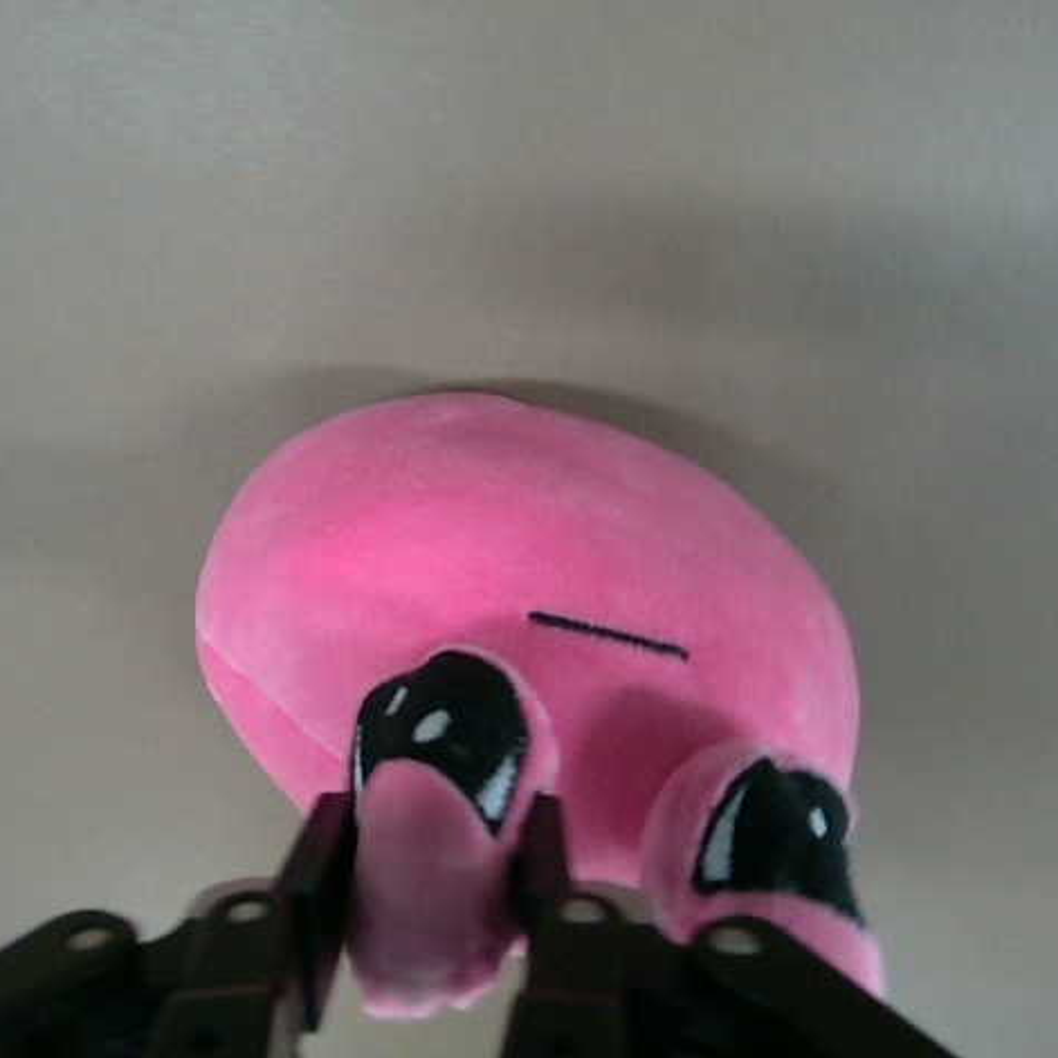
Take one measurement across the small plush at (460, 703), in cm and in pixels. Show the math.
True size ≈ 15.5 cm
Edge pixels: (227, 716), (855, 682)
Size in pixels = sqrt((855 - 227)^2 + (716 - 682)^2) = 629 px
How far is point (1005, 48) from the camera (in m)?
0.249
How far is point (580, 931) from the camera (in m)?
0.113
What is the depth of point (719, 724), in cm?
17.8
